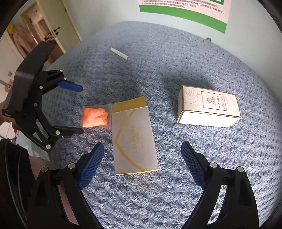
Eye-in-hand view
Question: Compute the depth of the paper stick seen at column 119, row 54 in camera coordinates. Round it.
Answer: 29 cm

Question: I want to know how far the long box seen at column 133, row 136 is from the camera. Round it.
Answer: 14 cm

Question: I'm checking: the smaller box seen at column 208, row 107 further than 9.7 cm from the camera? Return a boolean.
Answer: True

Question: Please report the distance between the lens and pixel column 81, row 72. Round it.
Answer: 29 cm

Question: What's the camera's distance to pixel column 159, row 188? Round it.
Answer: 13 cm

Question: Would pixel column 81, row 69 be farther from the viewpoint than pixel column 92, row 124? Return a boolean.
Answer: True

